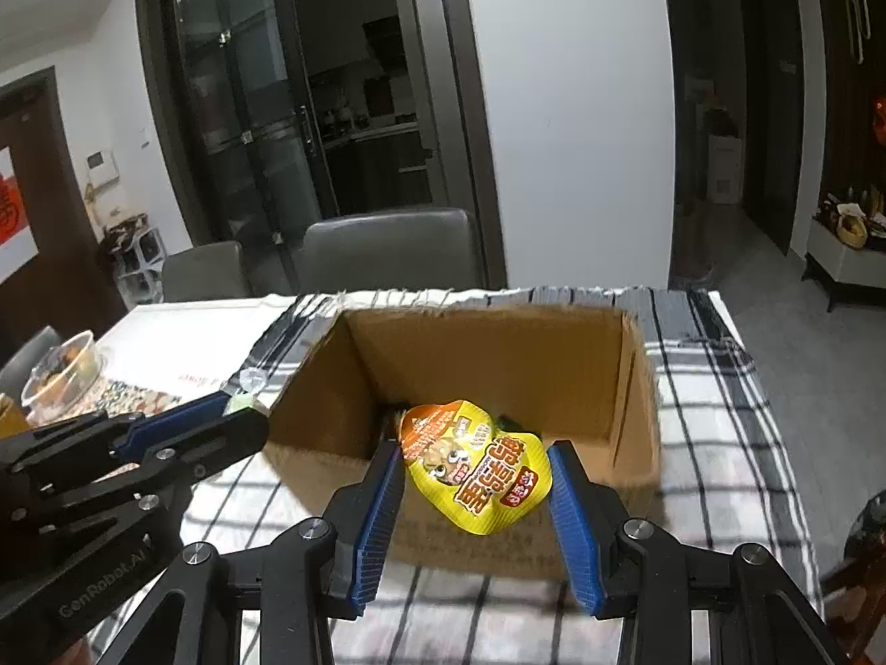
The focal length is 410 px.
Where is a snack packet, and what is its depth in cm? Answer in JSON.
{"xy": [485, 478], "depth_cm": 10.8}
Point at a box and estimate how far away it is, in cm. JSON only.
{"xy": [569, 373], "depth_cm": 31.9}
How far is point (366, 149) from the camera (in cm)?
318.0
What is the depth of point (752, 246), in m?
2.20
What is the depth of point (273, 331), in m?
0.64
